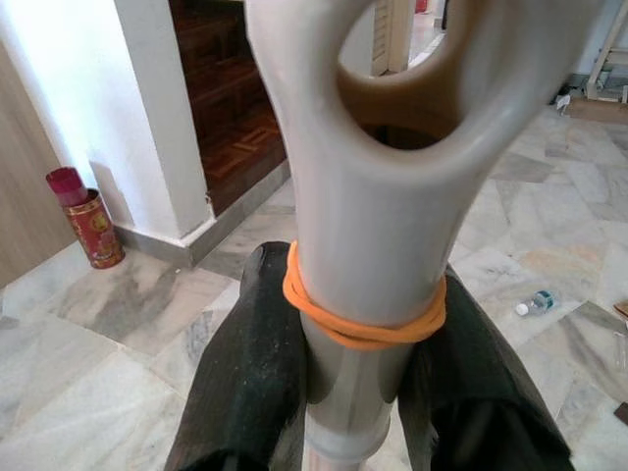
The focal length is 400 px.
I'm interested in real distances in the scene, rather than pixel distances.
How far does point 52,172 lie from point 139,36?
0.495 m

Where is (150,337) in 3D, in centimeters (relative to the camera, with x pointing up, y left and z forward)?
(-26.6, 43.2, 102.4)

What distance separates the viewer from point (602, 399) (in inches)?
34.60

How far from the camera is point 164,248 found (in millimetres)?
1220

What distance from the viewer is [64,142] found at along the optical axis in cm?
116.4

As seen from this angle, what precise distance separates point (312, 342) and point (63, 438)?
1.028 m

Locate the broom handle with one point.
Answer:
[368, 245]

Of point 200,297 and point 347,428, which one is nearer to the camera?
point 347,428

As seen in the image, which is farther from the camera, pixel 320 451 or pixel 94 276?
pixel 94 276

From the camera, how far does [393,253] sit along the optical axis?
60 mm

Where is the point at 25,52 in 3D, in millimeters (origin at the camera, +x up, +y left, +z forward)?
(460, 747, 1016)

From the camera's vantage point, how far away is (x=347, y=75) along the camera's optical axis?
0.064 meters

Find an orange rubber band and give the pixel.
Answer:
(362,329)

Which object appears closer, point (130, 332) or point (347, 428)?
point (347, 428)

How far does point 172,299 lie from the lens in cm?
112.4

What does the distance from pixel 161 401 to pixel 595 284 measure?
1.204 m

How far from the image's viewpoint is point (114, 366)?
0.960 metres

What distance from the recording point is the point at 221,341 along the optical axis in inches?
2.54

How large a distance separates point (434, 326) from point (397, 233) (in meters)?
0.015
